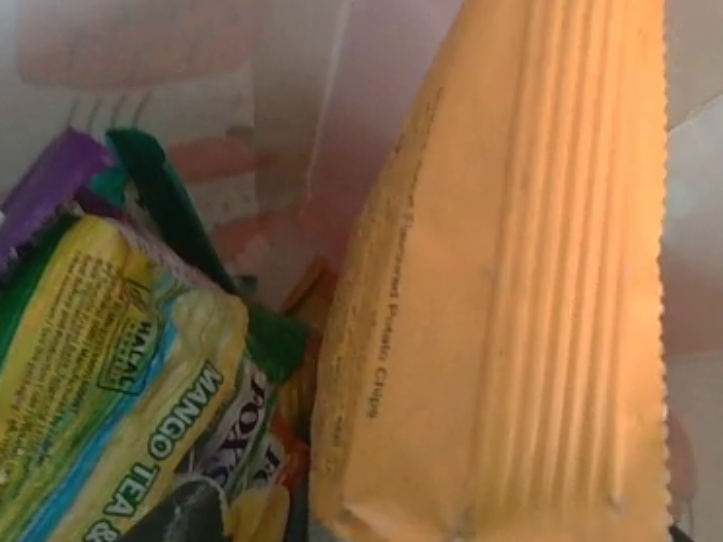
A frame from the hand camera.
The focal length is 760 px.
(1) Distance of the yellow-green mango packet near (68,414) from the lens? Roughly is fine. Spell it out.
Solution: fourteen centimetres
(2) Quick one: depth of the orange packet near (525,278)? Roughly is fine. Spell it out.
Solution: seven centimetres
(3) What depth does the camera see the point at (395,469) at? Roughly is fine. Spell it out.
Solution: seven centimetres
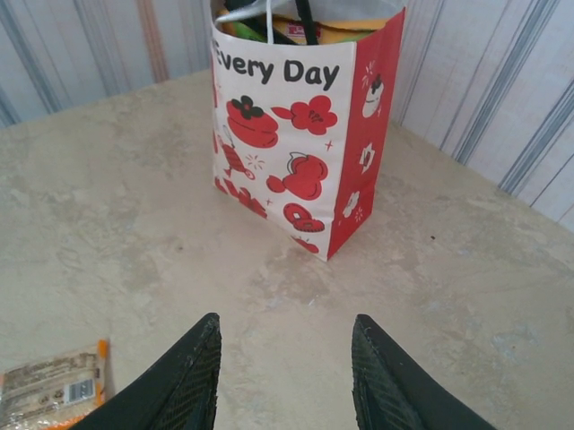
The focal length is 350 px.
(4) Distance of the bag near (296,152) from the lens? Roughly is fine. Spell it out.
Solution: thirty-four centimetres
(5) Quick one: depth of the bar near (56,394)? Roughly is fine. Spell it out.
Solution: thirty-two centimetres
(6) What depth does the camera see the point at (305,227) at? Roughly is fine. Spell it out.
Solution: forty-one centimetres
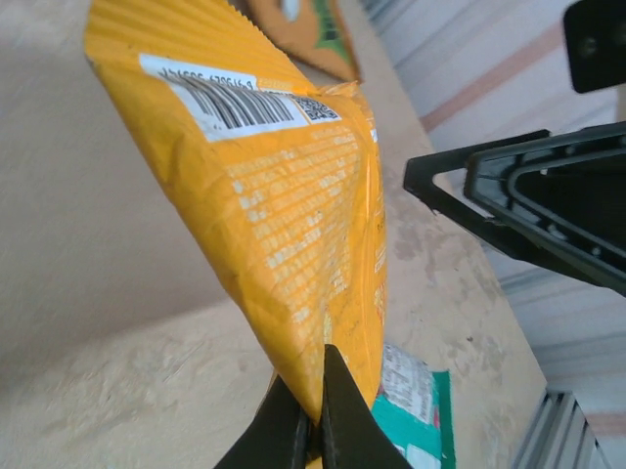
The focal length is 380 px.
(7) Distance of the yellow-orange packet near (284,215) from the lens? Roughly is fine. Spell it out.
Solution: six centimetres
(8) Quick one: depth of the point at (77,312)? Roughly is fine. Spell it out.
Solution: nineteen centimetres
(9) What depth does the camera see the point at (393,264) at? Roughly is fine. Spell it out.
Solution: thirty-nine centimetres
